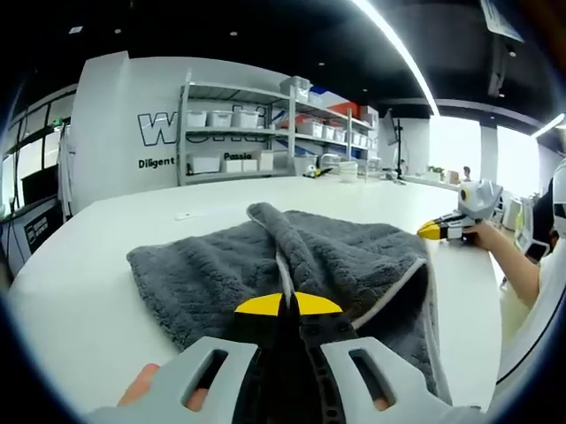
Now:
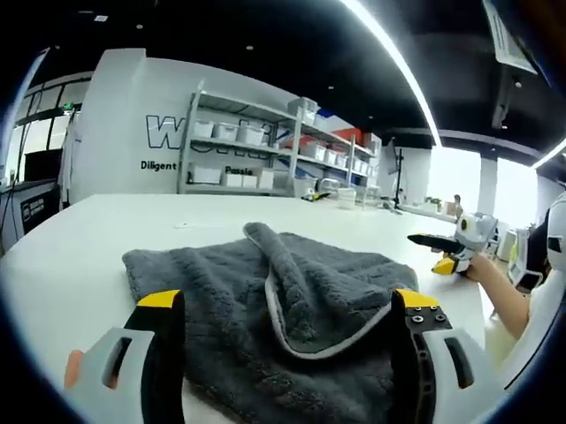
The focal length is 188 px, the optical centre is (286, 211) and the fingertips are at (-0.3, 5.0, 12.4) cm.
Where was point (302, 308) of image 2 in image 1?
[311, 287]
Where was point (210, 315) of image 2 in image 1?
[219, 303]
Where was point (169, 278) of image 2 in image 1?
[176, 271]
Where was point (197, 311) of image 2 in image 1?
[206, 300]
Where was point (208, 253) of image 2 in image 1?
[213, 240]
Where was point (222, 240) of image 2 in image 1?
[226, 225]
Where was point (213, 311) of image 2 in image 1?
[221, 298]
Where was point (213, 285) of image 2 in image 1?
[219, 272]
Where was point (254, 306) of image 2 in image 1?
[264, 289]
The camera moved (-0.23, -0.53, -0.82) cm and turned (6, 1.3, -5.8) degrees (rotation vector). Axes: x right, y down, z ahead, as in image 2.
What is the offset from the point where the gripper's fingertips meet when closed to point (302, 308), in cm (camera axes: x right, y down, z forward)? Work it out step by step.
Match in image 1: (311, 287)
Lens distortion: small
Corrected for the turn = (311, 287) rotated by (-6, -1.3, 5.8) degrees = (299, 313)
Parallax in y = 313 − 308 = 5 px, too small to triangulate
Depth ≈ 14.3 cm
Right of the camera ≈ 1.3 cm
Down from the camera ≈ 8.2 cm
From the fingertips = (right, down, depth) − fingertips = (1.3, 8.2, 14.3) − (-0.3, 5.0, 12.4) = (1.6, 3.2, 1.9) cm
Between the fingers? no
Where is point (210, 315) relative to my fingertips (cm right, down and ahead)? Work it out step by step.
Match in image 1: (219, 303)
Lens distortion: too large to triangulate
Depth ≈ 13.7 cm
Right of the camera ≈ -6.7 cm
Down from the camera ≈ 9.2 cm
From the fingertips = (right, down, depth) − fingertips = (-6.7, 9.2, 13.7) − (-0.3, 5.0, 12.4) = (-6.4, 4.2, 1.3) cm
Between the fingers? no
